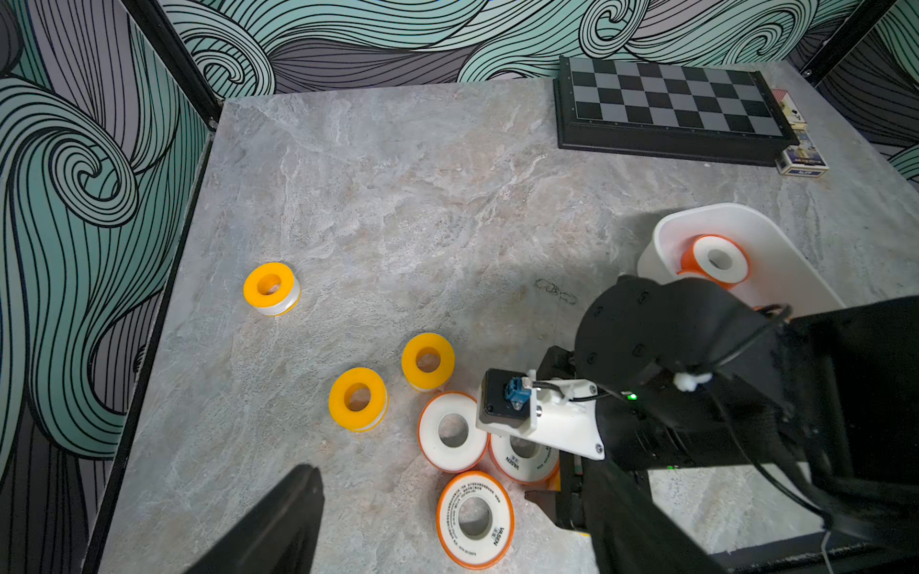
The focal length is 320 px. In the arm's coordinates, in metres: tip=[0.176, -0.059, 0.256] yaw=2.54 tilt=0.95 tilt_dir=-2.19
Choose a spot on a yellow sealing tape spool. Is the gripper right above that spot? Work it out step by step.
Yellow sealing tape spool: at (355, 379)
Going straight down, the gripper lands at: (448, 472)
Error right in the image ≈ -0.100 m
Error up in the image ≈ 0.082 m
Image right, in the arm's axes = (cos(yaw), sin(yaw)) = (cos(2.54), sin(2.54)) = (-0.824, 0.566)
Image up, in the arm's axes = (-sin(yaw), cos(yaw)) = (-0.566, -0.824)
Move = error right * image right + error up * image up = -0.100 * (-0.824, 0.566) + 0.082 * (-0.566, -0.824) = (0.036, -0.124) m
Goal = tip + move = (0.176, -0.059) + (0.036, -0.124) = (0.212, -0.183) m
Length of the move = sqrt(0.036^2 + (-0.124)^2) = 0.129 m
Lined up (within 0.02 m)? 0.129 >= 0.02, so no
